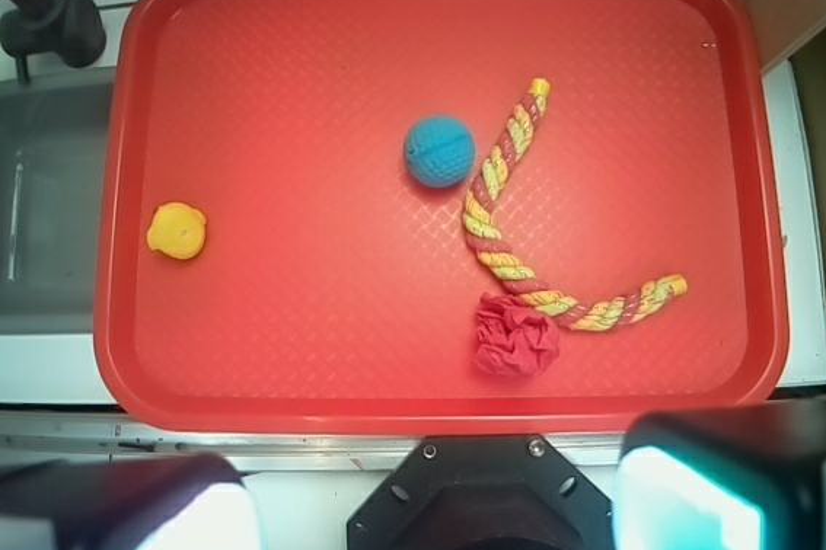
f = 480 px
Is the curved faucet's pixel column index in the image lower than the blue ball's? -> yes
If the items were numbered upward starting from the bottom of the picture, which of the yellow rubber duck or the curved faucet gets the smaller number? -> the yellow rubber duck
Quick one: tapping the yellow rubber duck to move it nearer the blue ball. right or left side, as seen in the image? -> left
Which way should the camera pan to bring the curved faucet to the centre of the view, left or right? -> left
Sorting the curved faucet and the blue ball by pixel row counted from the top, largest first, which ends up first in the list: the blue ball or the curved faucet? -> the blue ball
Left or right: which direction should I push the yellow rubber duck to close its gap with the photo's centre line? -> right
